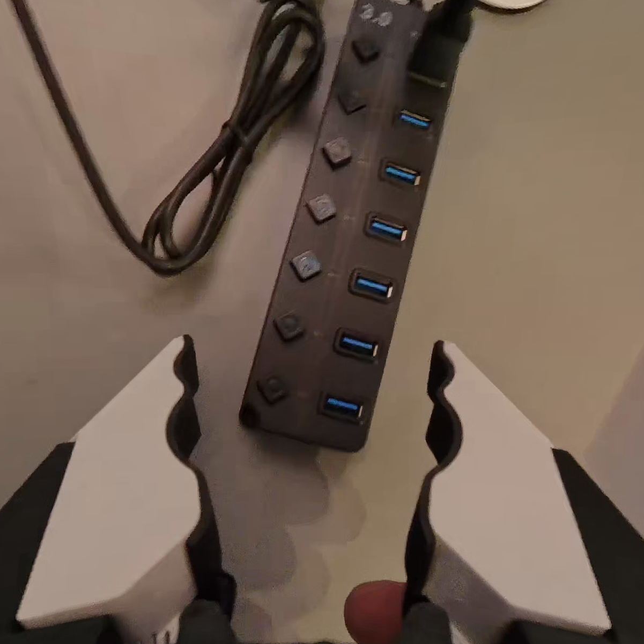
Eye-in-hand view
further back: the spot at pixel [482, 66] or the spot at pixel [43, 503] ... the spot at pixel [482, 66]
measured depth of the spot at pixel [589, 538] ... 6.7 centimetres
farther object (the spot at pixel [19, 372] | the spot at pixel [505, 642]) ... the spot at pixel [19, 372]
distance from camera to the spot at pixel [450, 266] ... 18.9 centimetres
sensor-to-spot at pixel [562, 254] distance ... 19.9 centimetres
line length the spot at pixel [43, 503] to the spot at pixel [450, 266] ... 16.6 centimetres
